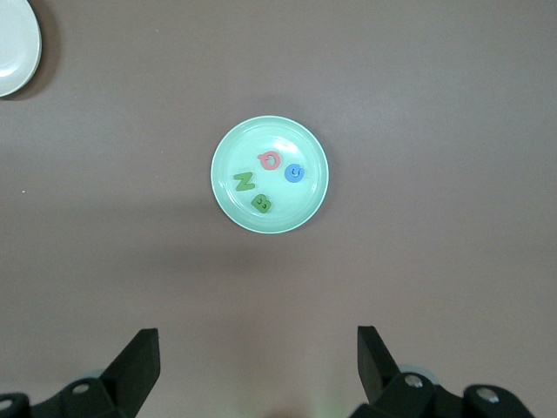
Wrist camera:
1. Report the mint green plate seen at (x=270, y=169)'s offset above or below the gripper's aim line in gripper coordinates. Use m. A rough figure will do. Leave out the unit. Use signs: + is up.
0.08
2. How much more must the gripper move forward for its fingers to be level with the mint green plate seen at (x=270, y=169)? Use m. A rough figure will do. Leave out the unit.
0.43
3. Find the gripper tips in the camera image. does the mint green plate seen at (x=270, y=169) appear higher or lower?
higher
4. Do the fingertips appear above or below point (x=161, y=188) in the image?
below
